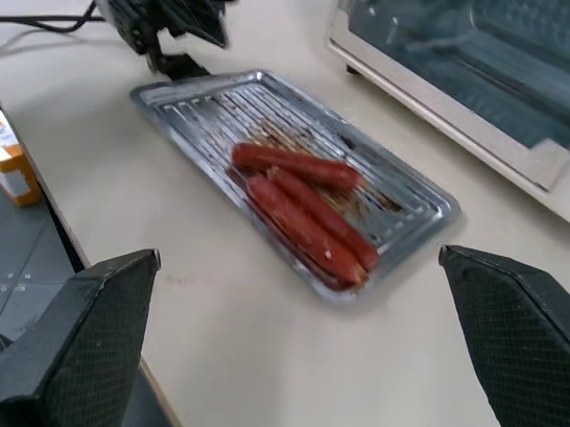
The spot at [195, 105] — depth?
36.1 centimetres
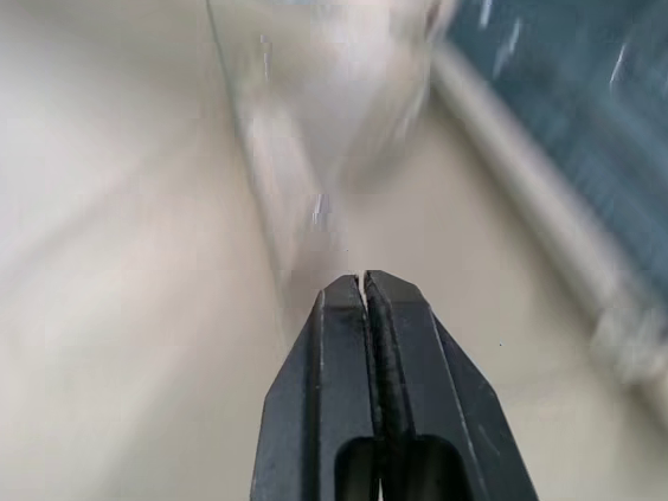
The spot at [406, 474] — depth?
6.0 centimetres
